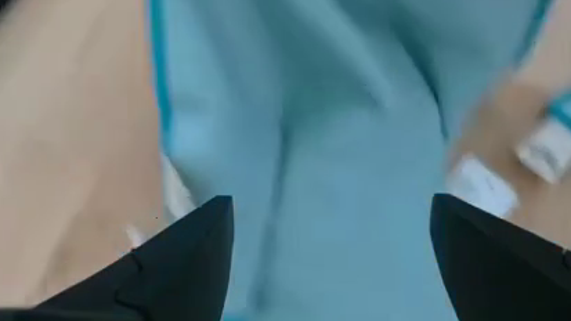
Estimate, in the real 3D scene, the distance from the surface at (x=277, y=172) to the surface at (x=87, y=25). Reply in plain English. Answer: The surface at (x=277, y=172) and the surface at (x=87, y=25) sit about 0.161 m from each other.
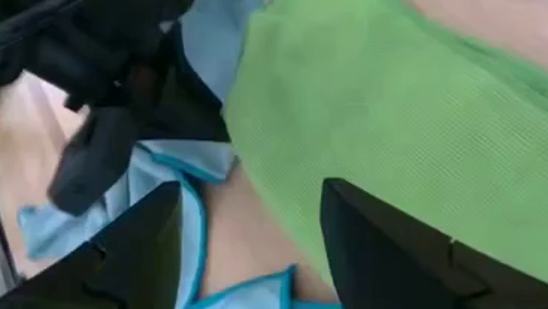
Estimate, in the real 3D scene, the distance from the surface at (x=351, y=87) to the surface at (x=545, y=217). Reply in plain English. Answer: The surface at (x=351, y=87) and the surface at (x=545, y=217) sit about 0.117 m from each other.
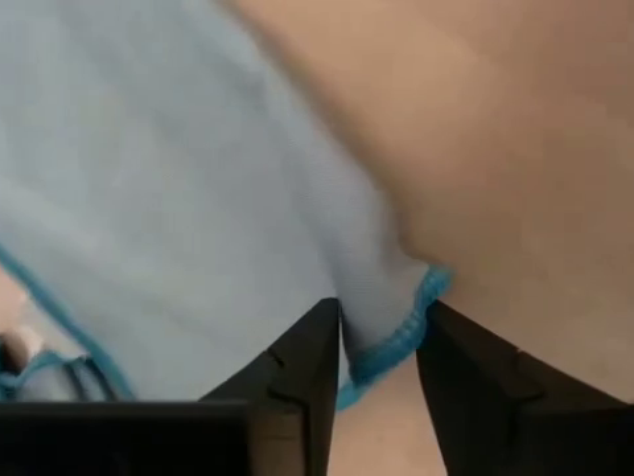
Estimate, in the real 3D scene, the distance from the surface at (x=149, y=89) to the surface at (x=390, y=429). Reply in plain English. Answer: The surface at (x=149, y=89) and the surface at (x=390, y=429) sit about 0.130 m from each other.
